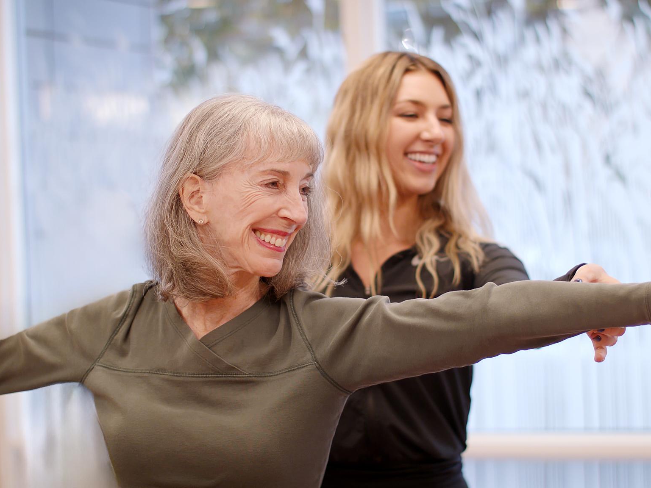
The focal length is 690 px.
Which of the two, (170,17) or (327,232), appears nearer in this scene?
(327,232)

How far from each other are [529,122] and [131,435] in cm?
181

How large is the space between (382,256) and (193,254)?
646 mm

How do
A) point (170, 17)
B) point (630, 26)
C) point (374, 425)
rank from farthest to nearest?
point (170, 17), point (630, 26), point (374, 425)

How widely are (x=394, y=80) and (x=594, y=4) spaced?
1101 mm

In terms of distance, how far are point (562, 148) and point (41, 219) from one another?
207cm

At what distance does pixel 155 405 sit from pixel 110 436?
9cm

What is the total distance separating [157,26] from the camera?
2810mm

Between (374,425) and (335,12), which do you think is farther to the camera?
(335,12)

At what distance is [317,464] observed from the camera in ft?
3.68

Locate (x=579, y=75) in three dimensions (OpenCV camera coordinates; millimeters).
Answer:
(881, -584, 2365)

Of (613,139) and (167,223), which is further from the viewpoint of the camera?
(613,139)

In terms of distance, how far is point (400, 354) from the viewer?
3.37ft

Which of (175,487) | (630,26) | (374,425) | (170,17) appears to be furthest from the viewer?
(170,17)

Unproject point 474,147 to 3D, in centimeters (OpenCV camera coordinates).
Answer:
(53, -35, 246)

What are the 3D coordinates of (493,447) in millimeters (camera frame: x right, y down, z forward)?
(577, 703, 2362)

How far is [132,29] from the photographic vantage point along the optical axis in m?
2.84

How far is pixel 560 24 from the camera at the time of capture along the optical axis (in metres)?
2.39

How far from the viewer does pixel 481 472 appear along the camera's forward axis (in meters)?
2.43

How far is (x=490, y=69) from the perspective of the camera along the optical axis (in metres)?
2.45

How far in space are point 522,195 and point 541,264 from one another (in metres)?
0.25

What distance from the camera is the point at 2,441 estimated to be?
278 centimetres

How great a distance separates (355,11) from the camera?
8.36 ft
